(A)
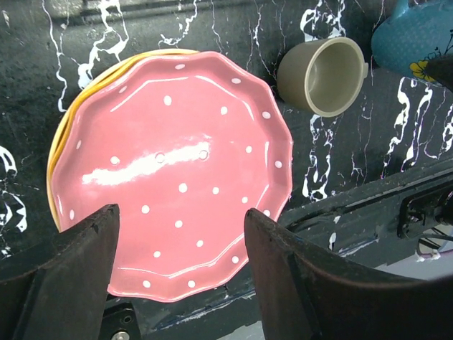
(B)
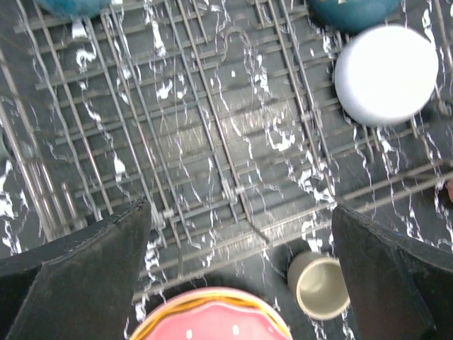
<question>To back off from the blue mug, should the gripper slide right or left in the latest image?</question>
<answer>left</answer>
